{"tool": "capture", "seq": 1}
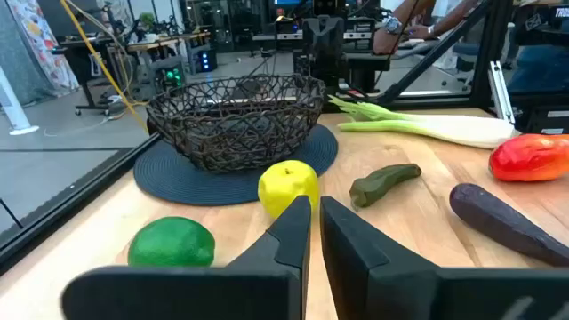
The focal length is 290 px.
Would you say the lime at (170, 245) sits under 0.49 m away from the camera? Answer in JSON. {"estimate": true}
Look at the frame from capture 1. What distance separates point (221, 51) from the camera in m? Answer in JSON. {"estimate_m": 5.56}
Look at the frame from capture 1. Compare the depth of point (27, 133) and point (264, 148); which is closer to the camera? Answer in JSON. {"estimate": "point (264, 148)"}
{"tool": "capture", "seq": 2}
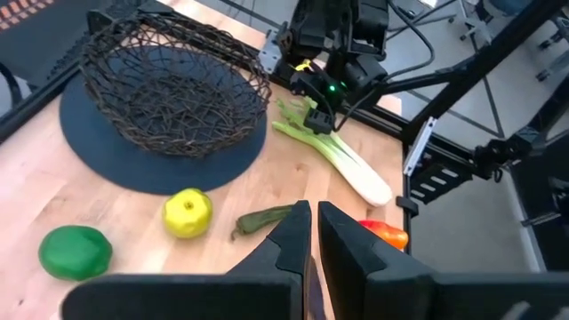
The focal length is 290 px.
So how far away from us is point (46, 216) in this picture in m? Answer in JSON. {"estimate_m": 0.41}
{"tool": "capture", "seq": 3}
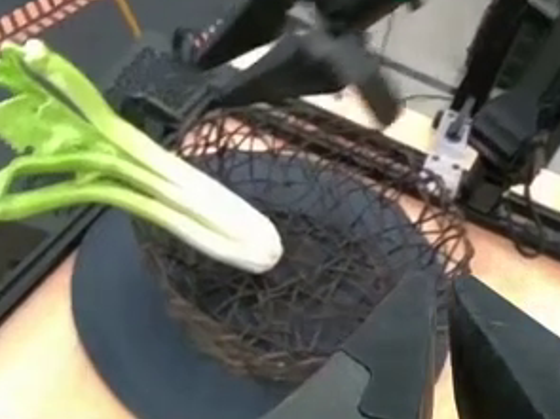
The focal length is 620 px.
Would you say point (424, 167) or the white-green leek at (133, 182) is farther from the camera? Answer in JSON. {"estimate": "point (424, 167)"}
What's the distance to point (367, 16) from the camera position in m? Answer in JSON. {"estimate_m": 0.36}
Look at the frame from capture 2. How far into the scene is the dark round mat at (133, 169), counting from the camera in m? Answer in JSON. {"estimate_m": 0.48}
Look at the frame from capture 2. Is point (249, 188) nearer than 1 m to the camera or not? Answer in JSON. {"estimate": true}
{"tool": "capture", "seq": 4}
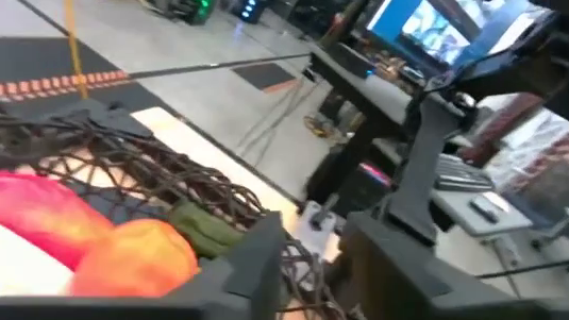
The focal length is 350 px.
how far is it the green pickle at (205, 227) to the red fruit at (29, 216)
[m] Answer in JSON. {"estimate_m": 0.13}
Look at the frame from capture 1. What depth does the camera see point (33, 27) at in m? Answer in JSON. {"estimate_m": 4.21}
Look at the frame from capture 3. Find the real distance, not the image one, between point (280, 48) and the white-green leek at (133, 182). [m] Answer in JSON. {"estimate_m": 0.18}
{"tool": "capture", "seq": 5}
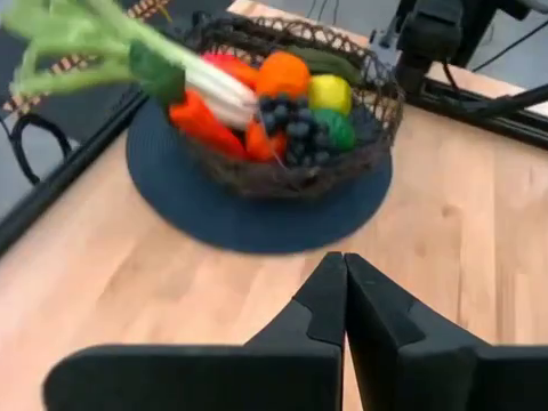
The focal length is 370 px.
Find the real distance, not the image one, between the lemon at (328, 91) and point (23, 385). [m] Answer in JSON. {"estimate_m": 0.46}
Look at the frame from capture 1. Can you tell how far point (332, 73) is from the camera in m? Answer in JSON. {"estimate_m": 0.68}
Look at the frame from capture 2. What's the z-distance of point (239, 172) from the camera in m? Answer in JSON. {"estimate_m": 0.55}
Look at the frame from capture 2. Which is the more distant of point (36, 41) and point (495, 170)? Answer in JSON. {"estimate": "point (36, 41)"}
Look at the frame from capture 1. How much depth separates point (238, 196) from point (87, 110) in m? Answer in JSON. {"estimate_m": 3.83}
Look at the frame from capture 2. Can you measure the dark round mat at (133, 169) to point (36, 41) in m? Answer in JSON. {"estimate_m": 1.67}
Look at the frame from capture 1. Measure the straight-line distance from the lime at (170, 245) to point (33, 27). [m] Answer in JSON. {"estimate_m": 5.77}
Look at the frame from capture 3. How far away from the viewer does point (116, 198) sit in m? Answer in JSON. {"estimate_m": 0.48}
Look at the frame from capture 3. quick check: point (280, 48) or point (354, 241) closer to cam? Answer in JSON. {"estimate": "point (280, 48)"}
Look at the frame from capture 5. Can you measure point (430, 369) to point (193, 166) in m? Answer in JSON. {"estimate_m": 0.48}
